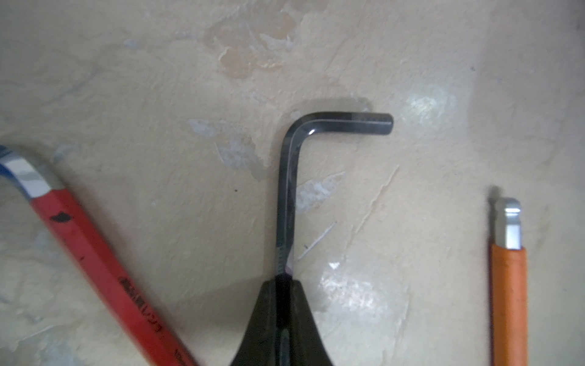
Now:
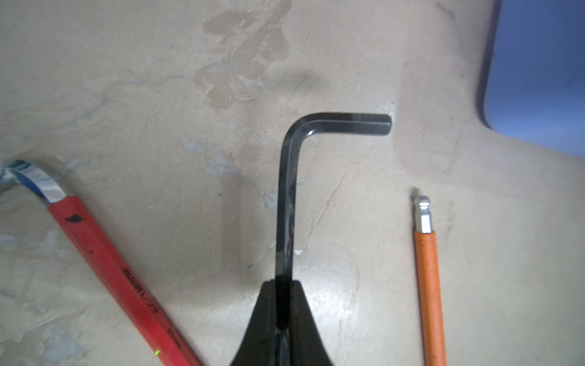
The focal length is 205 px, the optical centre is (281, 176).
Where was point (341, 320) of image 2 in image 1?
[386, 351]
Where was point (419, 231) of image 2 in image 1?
[500, 245]
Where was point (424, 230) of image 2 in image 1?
[509, 245]
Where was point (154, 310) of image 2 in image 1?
[159, 328]
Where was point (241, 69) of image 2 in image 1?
[264, 26]
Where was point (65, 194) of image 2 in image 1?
[50, 187]
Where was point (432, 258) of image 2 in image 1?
[520, 285]
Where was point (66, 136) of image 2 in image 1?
[53, 115]
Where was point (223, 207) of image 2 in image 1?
[241, 207]
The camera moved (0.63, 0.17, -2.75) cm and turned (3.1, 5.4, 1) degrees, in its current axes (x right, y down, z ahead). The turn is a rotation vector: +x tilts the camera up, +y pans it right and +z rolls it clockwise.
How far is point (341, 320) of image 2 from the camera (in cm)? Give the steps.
Same point in image 1: (386, 351)
Lens distortion: small, but non-square pixels can throw off triangulation
Estimated depth ≈ 13.2 cm
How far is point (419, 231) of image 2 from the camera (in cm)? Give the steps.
Same point in image 1: (500, 245)
Lens distortion: small
Without the rotation = (500, 245) rotated by (-3.1, -5.4, -1) degrees = (467, 247)
Shift in x = 467 - 419 = 48 px
Pixels from centre = 467 - 281 = 186 px
Depth = (focal length × move right - pixels from centre × move ahead) / shift = (205 × 0.63 - 186 × (-2.75)) / 48 = (129.15 - (-511.5)) / 48 = 640.65 / 48 = 13.3 cm
